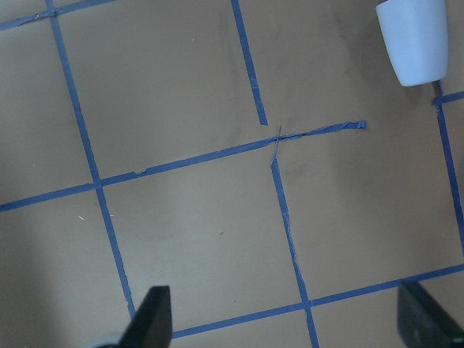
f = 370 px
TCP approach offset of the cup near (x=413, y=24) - 28.6 centimeters
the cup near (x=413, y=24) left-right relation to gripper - right
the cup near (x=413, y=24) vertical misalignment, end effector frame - 18.6 centimeters up
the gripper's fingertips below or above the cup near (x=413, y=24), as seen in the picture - below
